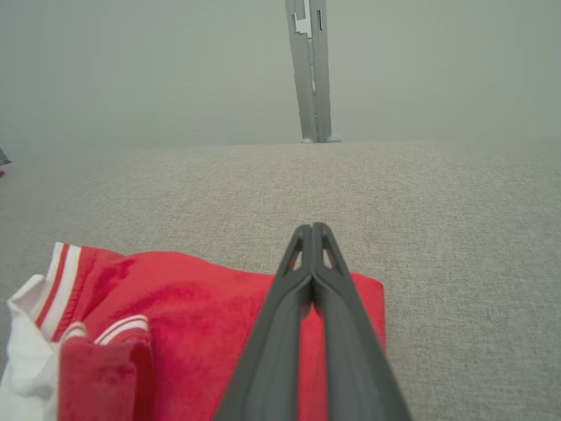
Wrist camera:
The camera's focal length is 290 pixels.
The camera's distance to point (511, 190) is greater than its distance to point (470, 282) by 7.0 cm.
Seen from the camera, the grey upright post @ (311, 75) lies at a depth of 63.3 cm.
The scene depth at the pale wall @ (132, 71) is 70.7 cm.
